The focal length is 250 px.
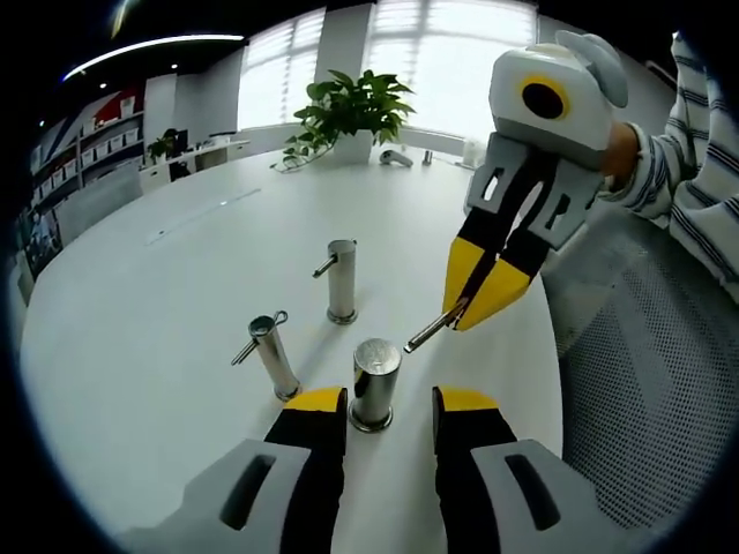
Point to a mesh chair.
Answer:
(647, 382)

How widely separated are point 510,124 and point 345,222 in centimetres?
28.1

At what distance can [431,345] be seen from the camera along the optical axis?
0.185 m

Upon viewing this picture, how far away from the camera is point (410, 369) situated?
16.5 cm

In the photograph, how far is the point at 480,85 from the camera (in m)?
1.642

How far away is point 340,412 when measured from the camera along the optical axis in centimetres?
8.5

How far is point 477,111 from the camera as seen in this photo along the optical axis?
1.811 meters

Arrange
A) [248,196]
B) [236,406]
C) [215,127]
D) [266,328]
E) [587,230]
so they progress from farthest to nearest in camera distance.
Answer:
[215,127], [248,196], [587,230], [236,406], [266,328]

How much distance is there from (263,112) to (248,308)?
12.266 feet

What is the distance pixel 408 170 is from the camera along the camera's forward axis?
2.567 feet

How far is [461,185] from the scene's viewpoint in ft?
2.265

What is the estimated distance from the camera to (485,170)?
0.137 m

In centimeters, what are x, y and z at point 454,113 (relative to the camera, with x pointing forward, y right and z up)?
(190.4, 67.7, 165.1)

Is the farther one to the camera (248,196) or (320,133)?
(320,133)

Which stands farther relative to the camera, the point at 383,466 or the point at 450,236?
the point at 450,236

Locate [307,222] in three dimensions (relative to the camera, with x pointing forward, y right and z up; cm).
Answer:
(34.4, -11.5, 9.0)

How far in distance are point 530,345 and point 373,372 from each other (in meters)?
0.173

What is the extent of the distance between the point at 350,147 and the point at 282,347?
2.509ft
